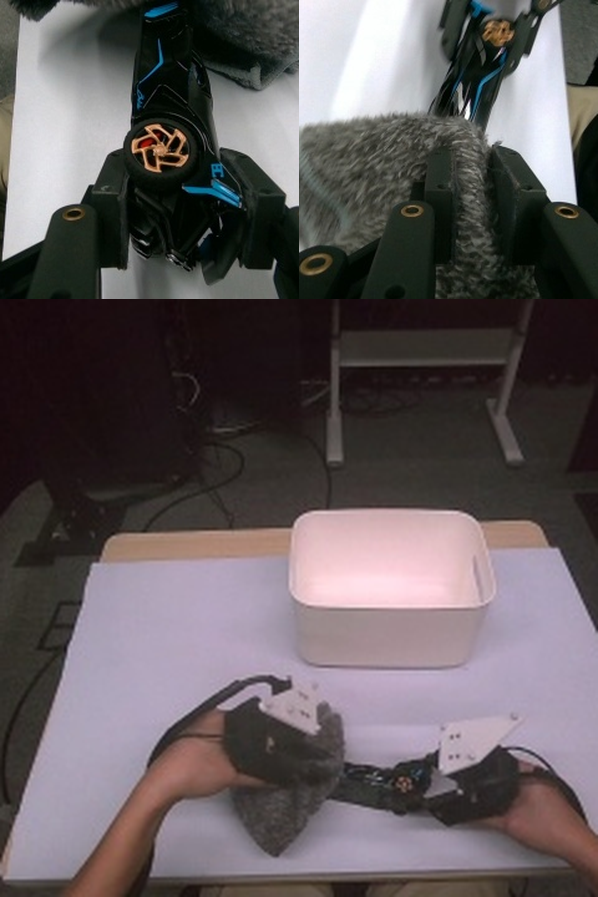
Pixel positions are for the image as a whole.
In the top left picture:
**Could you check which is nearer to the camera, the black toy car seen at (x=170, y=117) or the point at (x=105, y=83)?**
The black toy car seen at (x=170, y=117).

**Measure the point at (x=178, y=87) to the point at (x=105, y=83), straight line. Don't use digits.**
Four inches.

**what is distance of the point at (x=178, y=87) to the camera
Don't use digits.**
Three inches.

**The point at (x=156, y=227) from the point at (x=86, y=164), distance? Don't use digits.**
Three inches.

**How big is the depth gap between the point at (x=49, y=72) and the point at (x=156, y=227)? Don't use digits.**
Four inches.

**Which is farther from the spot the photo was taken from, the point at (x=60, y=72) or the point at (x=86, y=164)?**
The point at (x=60, y=72).

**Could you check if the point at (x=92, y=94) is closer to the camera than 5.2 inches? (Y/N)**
N.

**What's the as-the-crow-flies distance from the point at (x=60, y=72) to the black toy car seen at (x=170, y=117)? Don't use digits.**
Five inches.

